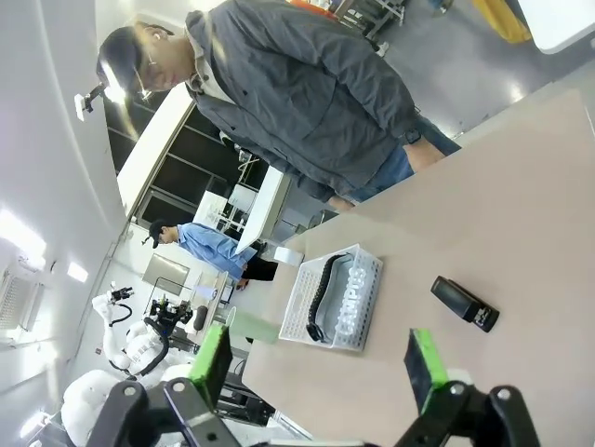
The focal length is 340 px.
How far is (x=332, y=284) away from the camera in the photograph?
697mm

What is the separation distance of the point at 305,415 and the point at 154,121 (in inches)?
210.05

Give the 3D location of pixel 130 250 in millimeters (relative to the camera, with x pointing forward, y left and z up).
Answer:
(4930, 2663, -322)

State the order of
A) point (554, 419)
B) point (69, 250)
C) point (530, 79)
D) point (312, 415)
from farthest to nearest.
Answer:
point (69, 250), point (530, 79), point (312, 415), point (554, 419)

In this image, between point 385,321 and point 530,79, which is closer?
point 385,321

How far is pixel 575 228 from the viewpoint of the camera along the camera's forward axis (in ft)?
1.027

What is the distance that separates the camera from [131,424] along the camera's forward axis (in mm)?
91

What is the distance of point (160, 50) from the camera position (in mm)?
670

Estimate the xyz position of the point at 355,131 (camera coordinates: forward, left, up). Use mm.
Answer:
(771, -137, 232)

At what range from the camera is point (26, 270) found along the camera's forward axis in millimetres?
2303

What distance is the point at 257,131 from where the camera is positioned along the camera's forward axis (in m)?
0.833

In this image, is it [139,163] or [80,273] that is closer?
[80,273]

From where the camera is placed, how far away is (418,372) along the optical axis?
13.4 cm

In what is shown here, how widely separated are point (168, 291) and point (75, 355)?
1.859 m

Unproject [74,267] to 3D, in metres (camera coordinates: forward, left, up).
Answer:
(3.437, 2.686, -0.456)

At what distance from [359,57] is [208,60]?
1.134 feet

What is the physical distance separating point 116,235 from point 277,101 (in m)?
4.955

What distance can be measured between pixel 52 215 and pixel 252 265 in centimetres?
196.3

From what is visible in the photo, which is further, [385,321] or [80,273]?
[80,273]

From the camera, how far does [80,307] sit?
392.2 centimetres

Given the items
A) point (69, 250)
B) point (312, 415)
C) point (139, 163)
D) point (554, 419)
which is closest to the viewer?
point (554, 419)

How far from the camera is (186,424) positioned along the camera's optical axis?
0.090 meters

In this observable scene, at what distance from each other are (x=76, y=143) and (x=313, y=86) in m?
2.835
